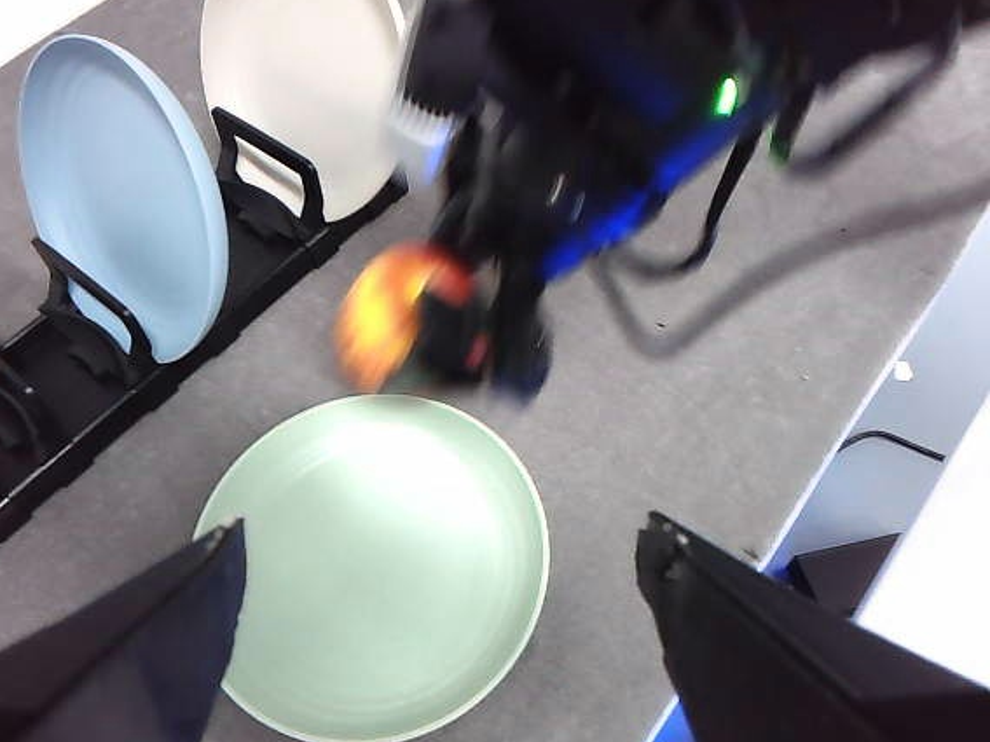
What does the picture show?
A dark robot arm holds a blurry orange and yellow object above a pale green plate, with a blue plate and a cream plate standing in a black rack nearby.

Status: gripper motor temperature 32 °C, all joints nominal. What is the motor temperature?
32 °C

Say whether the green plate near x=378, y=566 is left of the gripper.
yes

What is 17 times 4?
68

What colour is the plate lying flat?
Pale green

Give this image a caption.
A robot arm moves a colourful object over a plate beside a dish rack.

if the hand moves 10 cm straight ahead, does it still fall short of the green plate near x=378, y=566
yes

